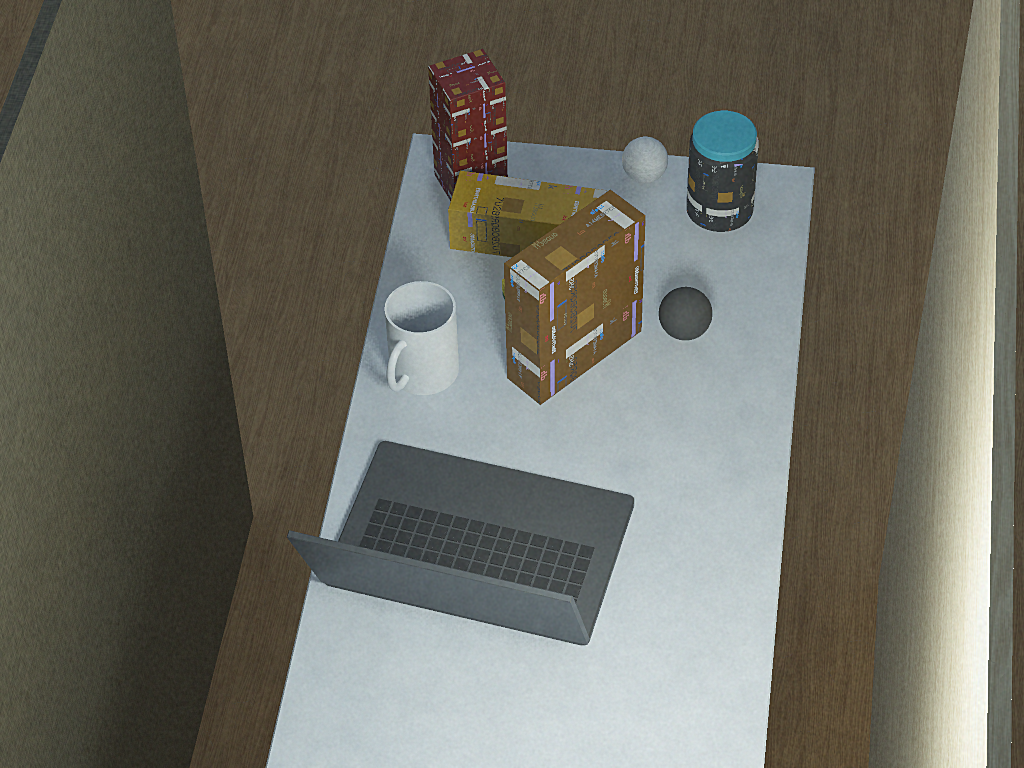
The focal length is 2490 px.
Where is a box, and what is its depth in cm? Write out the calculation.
Pixel: (467, 118)
Edges: (432, 126), (505, 122)
Span in the image = √((505 − 432)² + (126 − 122)²) = 73 px
Physical span ≈ 9.7 cm
Depth = focal length × physical span ÷ span in the image = 2490 × 9.7 ÷ 73 = 330.9 cm
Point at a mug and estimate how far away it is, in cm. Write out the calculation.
Pixel: (421, 338)
Edges: (420, 281), (423, 394)
Span in the image = √((423 − 420)² + (394 − 281)²) = 113 px
Physical span ≈ 13.8 cm
Depth = focal length × physical span ÷ span in the image = 2490 × 13.8 ÷ 113 = 304.1 cm
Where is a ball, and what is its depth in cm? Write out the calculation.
Pixel: (645, 159)
Edges: (622, 160), (667, 160)
Span in the image = 667 − 622 = 45 px
Physical span ≈ 5.8 cm
Depth = focal length × physical span ÷ span in the image = 2490 × 5.8 ÷ 45 = 320.9 cm
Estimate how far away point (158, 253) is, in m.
3.30
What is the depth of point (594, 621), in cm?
282.0
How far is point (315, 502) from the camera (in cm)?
410.7
